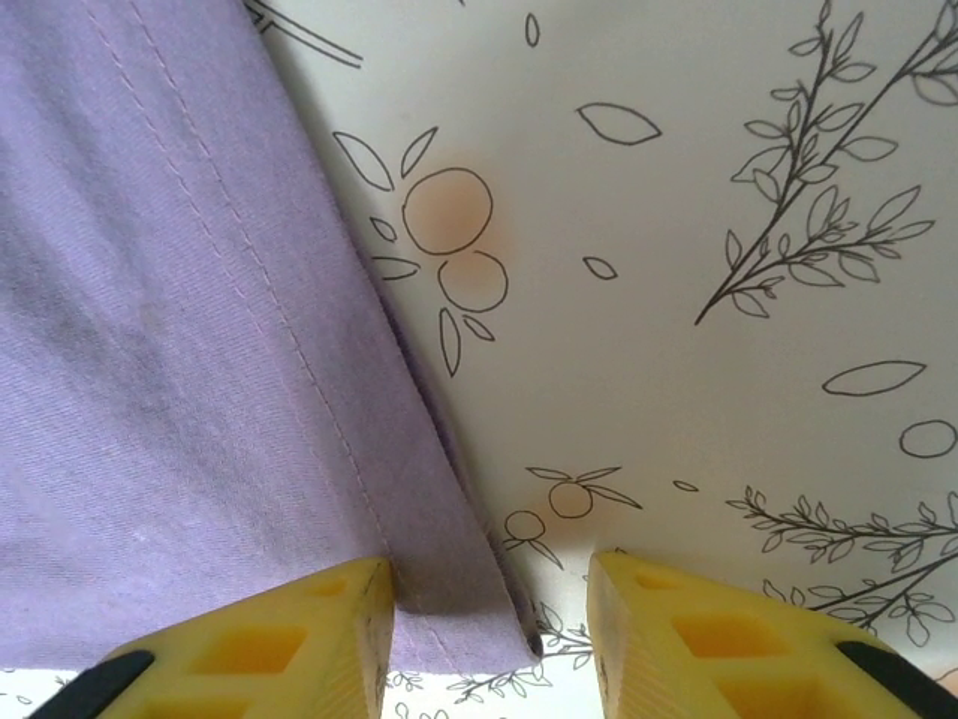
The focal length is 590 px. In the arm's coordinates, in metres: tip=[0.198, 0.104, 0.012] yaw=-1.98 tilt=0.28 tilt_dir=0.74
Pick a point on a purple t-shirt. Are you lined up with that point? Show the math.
Purple t-shirt: at (165, 330)
Where the gripper would land: (492, 578)
Error right in the image ≈ -0.055 m
Error up in the image ≈ 0.038 m
Image right, in the arm's axes = (cos(yaw), sin(yaw)) = (cos(-1.98), sin(-1.98)) = (-0.398, -0.917)
Image up, in the arm's axes = (-sin(yaw), cos(yaw)) = (0.917, -0.398)
Move = error right · image right + error up · image up = -0.055 · (-0.398, -0.917) + 0.038 · (0.917, -0.398) = (0.057, 0.035) m
Target = tip + move = (0.198, 0.104) + (0.057, 0.035) = (0.255, 0.139) m
Length of the move = √(0.057² + 0.035²) = 0.067 m
Lined up (within 0.02 m)? 0.067 ≥ 0.02, so no
